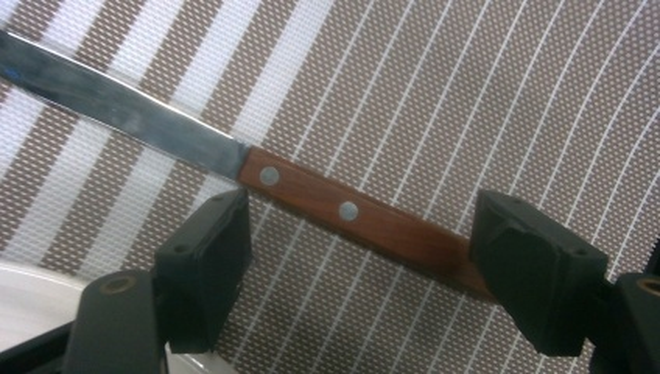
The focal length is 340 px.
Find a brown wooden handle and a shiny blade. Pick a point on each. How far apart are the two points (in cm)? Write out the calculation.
Brown wooden handle: pixel (403, 237), depth ≈ 11.8 cm
Shiny blade: pixel (77, 88), depth ≈ 11.4 cm
Offset in the image plane ≈ 12.3 cm
Depth offset = 11.8 − 11.4 = 0.4 cm
Distance = √(offset in the image plane² + depth offset²) = √(12.3² + 0.4²) = 12.3 cm
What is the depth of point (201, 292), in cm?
6.5
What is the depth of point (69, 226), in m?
0.113
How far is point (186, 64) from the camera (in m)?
0.119
